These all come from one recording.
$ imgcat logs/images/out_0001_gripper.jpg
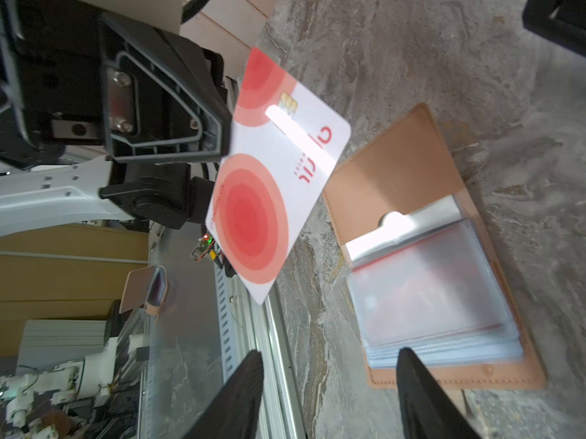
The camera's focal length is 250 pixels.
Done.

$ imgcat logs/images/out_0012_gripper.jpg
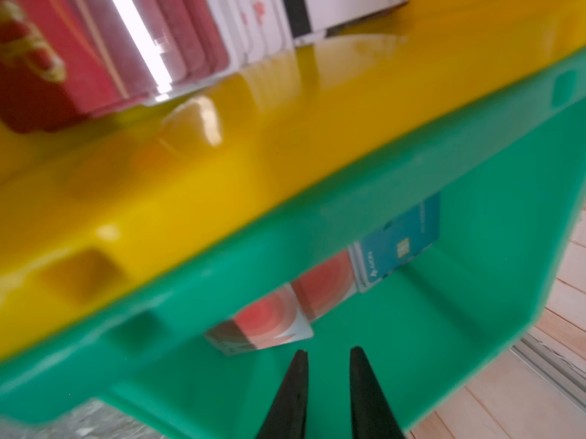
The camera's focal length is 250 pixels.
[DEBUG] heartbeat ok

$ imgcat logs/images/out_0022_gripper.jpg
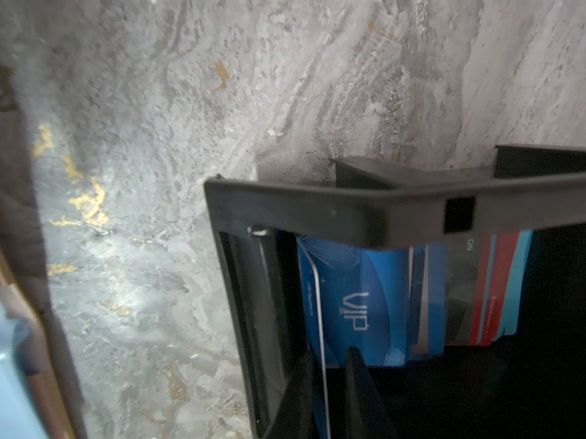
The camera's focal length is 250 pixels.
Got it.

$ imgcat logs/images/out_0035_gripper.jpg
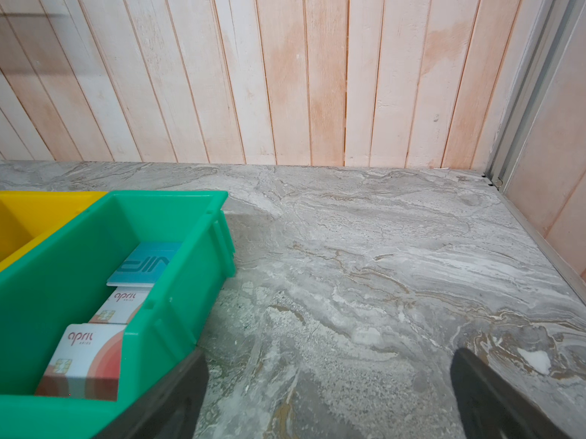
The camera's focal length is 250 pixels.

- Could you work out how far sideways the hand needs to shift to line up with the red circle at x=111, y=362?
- left: 15.5 centimetres
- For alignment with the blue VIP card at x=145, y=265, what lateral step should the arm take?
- left: 17.8 centimetres
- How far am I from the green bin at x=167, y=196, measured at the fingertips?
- 22.2 centimetres
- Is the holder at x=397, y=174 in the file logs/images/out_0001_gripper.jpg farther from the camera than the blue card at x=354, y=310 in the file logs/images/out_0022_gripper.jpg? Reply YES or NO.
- YES
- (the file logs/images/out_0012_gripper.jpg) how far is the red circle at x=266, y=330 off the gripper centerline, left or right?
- left: 3.2 centimetres
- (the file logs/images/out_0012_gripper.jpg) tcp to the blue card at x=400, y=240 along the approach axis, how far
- 5.8 centimetres
